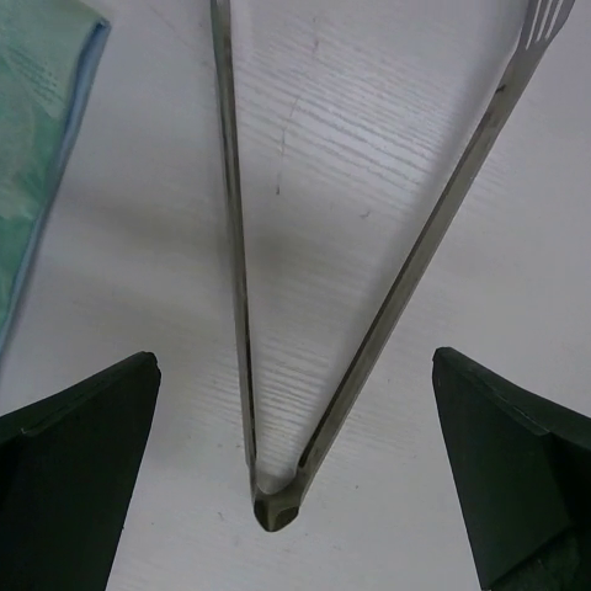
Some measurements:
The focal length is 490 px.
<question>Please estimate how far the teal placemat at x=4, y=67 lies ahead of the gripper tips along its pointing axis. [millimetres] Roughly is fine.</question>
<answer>97</answer>
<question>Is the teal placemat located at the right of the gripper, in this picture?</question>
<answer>No</answer>
